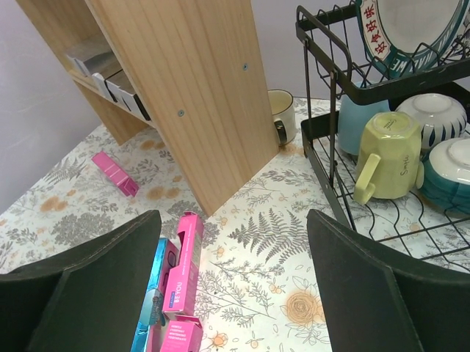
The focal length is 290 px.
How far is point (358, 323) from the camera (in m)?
0.09
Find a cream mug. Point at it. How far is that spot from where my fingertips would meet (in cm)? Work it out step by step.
Where the fingertips would meet: pixel (232, 216), depth ≈ 14.9 cm
Cream mug: pixel (279, 116), depth ≈ 53.9 cm
Ahead = object depth - fingertip depth = 53.9 - 14.9 = 39.0 cm
Right of the fingertips ≈ 8.4 cm
Down from the fingertips ≈ -13.7 cm
Straight-line distance = sqrt(ahead^2 + right^2 + down^2) = sqrt(39.0^2 + 8.4^2 + (-13.7)^2) = 42.2 cm
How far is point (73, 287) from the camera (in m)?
0.07
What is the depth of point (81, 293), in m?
0.07
